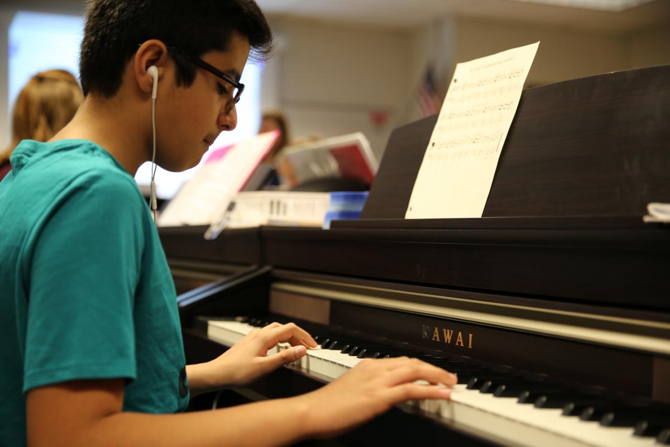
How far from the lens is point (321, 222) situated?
2.31m

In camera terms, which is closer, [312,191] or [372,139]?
[312,191]

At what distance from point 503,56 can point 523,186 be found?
1.22 feet

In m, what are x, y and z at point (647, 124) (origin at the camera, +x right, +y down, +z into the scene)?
(0.52, -0.17, 1.15)

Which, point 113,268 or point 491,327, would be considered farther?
point 491,327

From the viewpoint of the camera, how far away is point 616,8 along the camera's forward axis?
715cm

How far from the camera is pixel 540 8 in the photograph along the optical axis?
23.4ft

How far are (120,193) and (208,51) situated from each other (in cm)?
31

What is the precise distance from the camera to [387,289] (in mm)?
1455

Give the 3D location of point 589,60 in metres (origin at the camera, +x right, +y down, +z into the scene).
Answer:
(2.97, -1.90, 8.02)

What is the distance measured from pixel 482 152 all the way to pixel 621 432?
745mm

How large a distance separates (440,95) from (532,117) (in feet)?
20.6

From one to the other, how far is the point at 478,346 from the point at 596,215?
1.13 ft

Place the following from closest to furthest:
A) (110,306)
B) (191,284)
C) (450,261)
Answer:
(110,306), (450,261), (191,284)

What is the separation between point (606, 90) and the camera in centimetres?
126

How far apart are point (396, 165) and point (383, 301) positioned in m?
0.42

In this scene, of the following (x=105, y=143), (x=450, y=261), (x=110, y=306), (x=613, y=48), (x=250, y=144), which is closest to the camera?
(x=110, y=306)

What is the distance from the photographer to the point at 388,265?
1464mm

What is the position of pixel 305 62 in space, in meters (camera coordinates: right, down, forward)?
(-0.34, -1.84, 7.89)

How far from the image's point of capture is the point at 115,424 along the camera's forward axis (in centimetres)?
83

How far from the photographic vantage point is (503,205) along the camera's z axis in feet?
4.37

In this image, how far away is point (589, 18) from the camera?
24.5 feet

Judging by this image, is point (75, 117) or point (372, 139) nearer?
point (75, 117)
